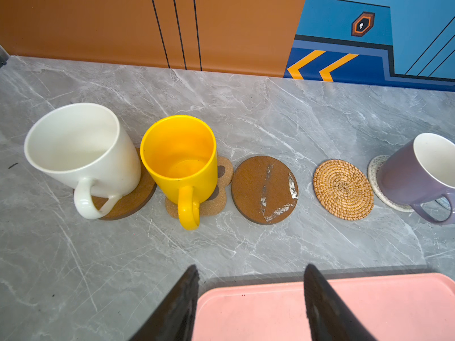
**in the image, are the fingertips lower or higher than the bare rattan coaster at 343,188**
Lower.

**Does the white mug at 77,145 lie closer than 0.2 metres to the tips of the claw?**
No.

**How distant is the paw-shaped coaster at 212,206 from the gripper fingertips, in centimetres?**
20.3 centimetres.

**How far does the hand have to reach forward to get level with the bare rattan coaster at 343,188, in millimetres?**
220 millimetres.

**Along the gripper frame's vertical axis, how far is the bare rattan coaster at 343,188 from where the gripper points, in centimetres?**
Down: 9.4 centimetres.

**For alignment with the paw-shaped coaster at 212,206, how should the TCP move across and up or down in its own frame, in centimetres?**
Left: 5.7 centimetres; down: 9.1 centimetres.

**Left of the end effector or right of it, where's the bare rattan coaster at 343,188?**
Right.

